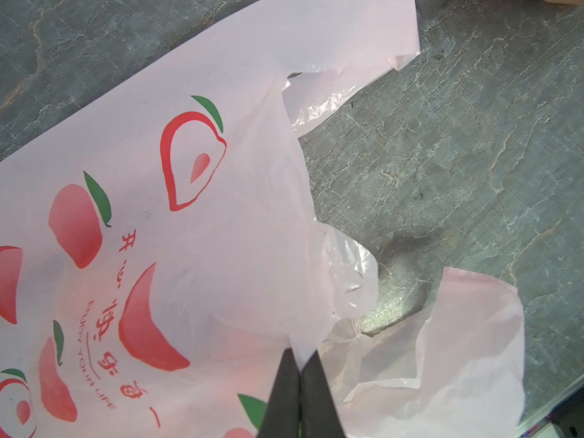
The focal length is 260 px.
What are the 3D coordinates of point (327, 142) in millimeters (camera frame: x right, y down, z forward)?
(38, -75, 267)

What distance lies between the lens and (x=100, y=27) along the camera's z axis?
25.7 cm

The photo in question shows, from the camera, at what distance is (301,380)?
3.11 inches

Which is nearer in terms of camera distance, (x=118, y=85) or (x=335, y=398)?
(x=335, y=398)

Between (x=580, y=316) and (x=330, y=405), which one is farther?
(x=580, y=316)

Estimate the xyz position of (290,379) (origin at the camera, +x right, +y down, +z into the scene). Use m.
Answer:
(0.000, 0.045, 0.077)

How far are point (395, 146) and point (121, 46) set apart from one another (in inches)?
11.67

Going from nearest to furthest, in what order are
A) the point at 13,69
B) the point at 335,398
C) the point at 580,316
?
the point at 335,398
the point at 13,69
the point at 580,316

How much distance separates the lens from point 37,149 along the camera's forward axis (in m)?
0.247

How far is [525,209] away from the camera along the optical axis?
0.277 m

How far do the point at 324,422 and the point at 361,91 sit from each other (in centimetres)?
28.1

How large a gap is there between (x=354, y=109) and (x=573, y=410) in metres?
0.360

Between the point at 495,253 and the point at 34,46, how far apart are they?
1.672 ft

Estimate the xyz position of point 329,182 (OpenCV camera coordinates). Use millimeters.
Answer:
(39, -35, 265)

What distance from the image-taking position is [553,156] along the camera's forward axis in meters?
0.283

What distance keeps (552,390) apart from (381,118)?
1.050 ft

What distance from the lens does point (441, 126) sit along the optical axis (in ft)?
0.905

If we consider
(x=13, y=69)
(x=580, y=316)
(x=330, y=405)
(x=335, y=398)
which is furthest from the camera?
(x=580, y=316)

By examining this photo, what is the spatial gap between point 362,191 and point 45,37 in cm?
34.7

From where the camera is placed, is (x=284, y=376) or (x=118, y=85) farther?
(x=118, y=85)

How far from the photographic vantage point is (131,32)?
0.259 meters

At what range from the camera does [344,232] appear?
263 mm

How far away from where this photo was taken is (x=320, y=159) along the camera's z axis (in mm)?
265
